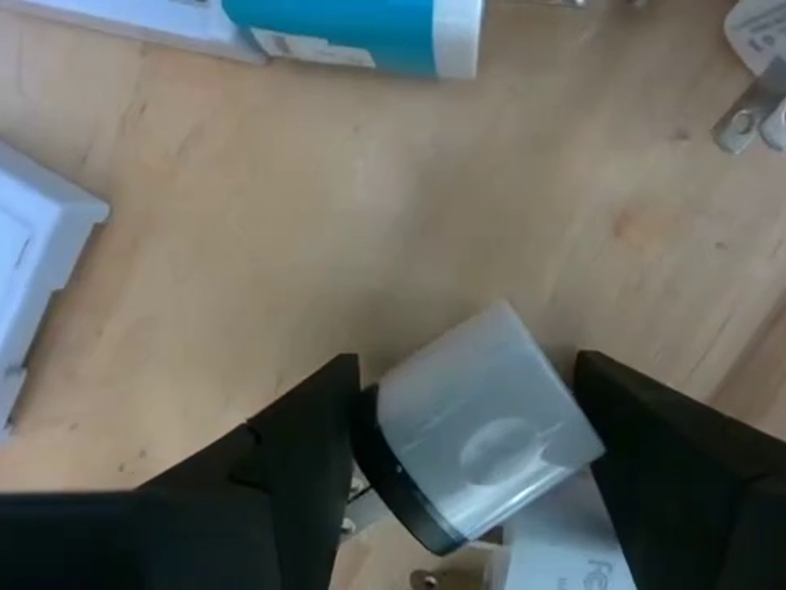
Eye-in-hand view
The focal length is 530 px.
To crop the white adapter block near 482,430 out of this picture while leaving the teal-and-white block near 357,33 in, which edge, right or left, should the crop come from?
right

If this photo were printed on thin paper and held up to a light, would the white adapter block near 482,430 look to the left or right of the teal-and-white block near 357,33 when seen from the back?
left

